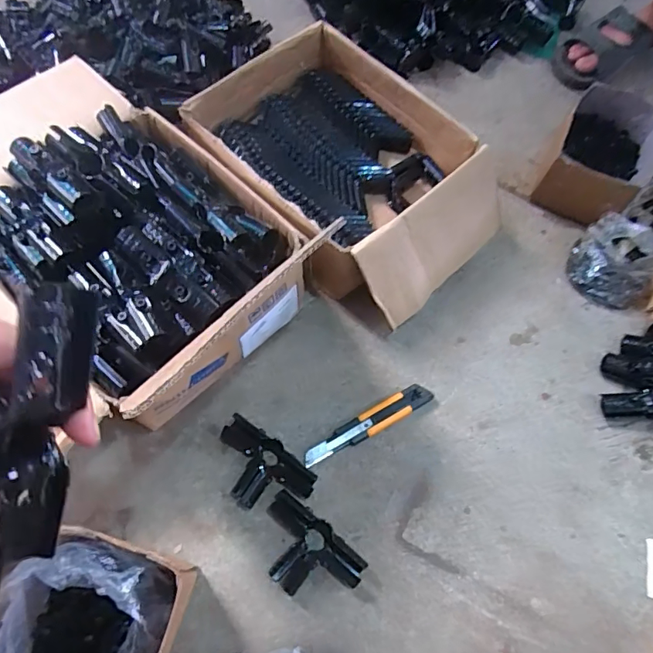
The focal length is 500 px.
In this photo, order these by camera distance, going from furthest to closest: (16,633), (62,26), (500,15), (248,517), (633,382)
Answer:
(500,15), (62,26), (633,382), (248,517), (16,633)

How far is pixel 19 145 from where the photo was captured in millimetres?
586

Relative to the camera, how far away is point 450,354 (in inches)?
27.70

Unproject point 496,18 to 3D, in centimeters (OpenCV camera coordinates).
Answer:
(31.6, -57.2, 94.6)

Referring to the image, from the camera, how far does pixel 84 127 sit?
2.145 feet

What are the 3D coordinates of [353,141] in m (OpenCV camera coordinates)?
(0.041, -0.277, 0.757)

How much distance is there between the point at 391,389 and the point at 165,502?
1.054 ft

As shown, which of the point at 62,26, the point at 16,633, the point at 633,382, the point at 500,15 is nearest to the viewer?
the point at 16,633

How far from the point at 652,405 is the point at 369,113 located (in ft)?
1.915

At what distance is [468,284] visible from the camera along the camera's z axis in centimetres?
76.0

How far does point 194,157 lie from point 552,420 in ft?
1.929

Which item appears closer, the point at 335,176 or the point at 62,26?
the point at 335,176

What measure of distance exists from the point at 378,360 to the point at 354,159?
30.2 cm

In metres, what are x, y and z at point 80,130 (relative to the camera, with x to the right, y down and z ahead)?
(-0.307, -0.244, 0.628)

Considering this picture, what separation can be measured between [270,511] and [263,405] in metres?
0.135

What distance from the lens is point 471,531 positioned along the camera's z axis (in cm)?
60.4

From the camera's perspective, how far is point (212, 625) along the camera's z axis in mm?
546

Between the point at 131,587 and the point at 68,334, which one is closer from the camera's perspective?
the point at 68,334

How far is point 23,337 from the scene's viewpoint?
7.72 inches

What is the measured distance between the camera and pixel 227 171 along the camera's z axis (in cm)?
65.6

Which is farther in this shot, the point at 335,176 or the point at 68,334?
the point at 335,176

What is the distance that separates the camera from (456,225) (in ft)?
2.216

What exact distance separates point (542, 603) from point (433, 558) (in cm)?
13.3
